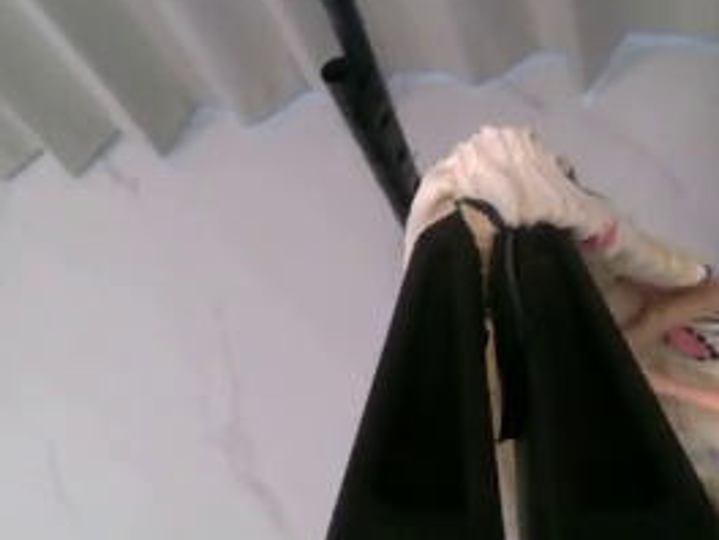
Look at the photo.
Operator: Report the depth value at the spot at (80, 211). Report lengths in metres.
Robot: approx. 1.682 metres
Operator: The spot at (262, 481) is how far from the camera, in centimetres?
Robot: approx. 131.9 centimetres
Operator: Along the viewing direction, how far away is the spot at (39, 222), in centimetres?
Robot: approx. 169.6 centimetres
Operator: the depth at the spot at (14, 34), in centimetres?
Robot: approx. 145.3 centimetres
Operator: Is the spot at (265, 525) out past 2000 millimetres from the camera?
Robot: nope
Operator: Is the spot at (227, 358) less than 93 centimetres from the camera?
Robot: nope
